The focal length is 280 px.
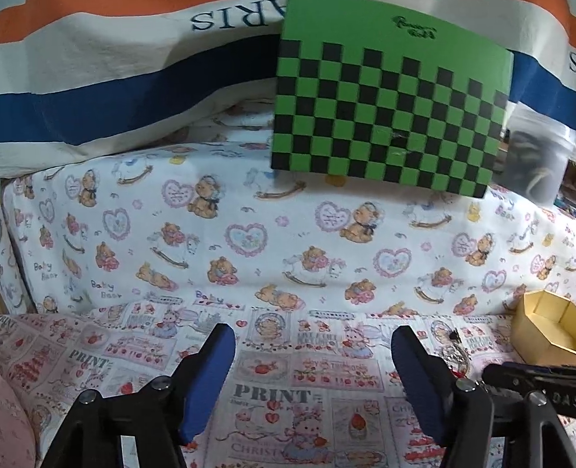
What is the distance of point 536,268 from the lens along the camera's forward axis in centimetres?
22.6

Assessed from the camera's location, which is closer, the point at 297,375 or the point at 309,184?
the point at 297,375

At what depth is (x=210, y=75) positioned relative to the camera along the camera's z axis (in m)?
0.225

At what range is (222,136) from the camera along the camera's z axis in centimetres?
29.8

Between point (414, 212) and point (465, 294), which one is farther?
point (465, 294)

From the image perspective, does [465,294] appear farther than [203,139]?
No

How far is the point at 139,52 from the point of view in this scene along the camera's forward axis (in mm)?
162

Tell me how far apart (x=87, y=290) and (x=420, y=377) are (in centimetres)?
33.9

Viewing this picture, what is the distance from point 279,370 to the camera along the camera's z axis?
189 millimetres

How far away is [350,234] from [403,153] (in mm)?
82

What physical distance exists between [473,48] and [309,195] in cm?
17.6

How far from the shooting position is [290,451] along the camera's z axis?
0.418 feet

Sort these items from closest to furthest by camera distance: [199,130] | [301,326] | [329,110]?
1. [329,110]
2. [301,326]
3. [199,130]

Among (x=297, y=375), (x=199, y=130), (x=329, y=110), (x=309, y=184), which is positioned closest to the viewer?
(x=329, y=110)

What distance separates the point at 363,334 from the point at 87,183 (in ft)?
1.000

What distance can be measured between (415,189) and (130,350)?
28.0 cm

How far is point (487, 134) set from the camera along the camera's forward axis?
0.157 metres

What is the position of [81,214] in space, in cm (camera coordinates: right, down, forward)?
(-21.5, -2.5, 22.5)

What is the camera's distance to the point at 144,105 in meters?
0.209

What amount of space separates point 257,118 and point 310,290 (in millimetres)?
200

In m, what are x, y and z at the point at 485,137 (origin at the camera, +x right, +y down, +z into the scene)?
(0.145, -0.077, 0.158)

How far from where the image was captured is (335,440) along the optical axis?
5.31 inches

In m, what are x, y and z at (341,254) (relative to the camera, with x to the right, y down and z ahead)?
(0.046, 0.018, 0.233)
